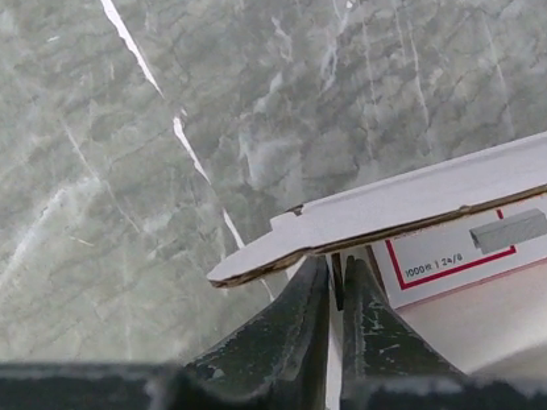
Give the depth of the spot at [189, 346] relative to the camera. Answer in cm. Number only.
20.6
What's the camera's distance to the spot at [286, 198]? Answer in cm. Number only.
21.5
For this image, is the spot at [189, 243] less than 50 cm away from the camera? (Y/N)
Y.
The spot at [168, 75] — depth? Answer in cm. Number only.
22.8
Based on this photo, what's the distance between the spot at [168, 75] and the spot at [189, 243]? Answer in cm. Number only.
6.6
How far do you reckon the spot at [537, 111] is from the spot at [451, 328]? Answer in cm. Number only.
9.5
